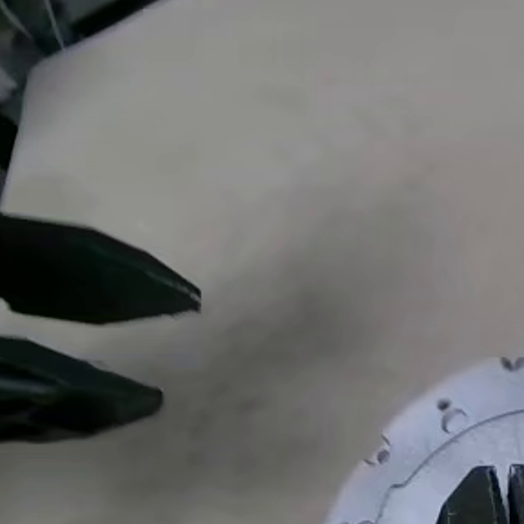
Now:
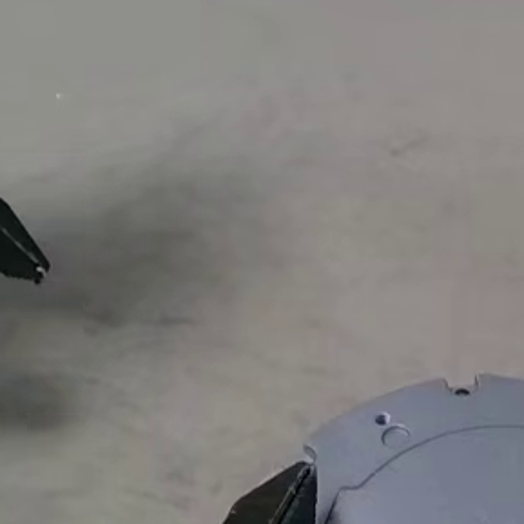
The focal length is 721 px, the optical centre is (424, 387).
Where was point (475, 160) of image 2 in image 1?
[512, 194]
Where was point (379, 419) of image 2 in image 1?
moved
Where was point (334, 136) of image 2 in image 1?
[382, 212]
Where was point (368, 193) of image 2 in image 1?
[421, 261]
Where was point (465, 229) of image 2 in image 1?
[512, 271]
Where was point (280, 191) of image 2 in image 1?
[345, 283]
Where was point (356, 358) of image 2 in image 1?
hidden
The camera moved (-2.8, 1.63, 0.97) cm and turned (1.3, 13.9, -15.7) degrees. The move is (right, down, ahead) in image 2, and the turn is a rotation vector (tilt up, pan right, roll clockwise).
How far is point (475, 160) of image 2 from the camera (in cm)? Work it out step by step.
In image 1: (512, 194)
Lens distortion: small
With the camera's turn undone = (512, 194) rotated by (-1.3, -13.9, 15.7) degrees = (385, 220)
Disparity in x = 385 - 475 = -90 px
Pixels from centre = 385 - 424 = -39 px
Depth = (focal length * move right - pixels from centre * move ahead) / disparity = (721 * (-2.8) - (-39) * 0.97) / (-90) = (-2018.8 - (-37.83)) / (-90) = -1980.97 / (-90) = 22.0 cm
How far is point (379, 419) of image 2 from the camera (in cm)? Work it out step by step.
In image 1: it moved, so can't triangulate
Estimated depth ~ 11.7 cm
